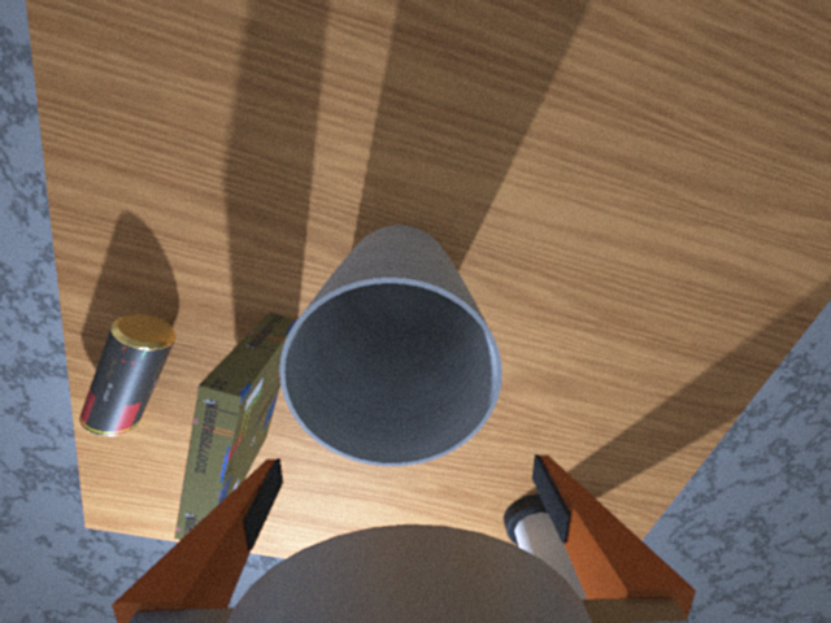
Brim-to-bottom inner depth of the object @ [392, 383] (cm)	18.5
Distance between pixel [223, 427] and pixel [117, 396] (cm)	18.0
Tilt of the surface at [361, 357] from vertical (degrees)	1
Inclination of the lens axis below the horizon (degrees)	68
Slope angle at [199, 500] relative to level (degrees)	0
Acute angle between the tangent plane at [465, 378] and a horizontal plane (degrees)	90
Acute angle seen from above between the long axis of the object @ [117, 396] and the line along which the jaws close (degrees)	57
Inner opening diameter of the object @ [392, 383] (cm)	11.1
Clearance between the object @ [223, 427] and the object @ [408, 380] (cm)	6.4
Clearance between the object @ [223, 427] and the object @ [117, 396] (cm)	8.0
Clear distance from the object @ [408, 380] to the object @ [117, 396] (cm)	18.7
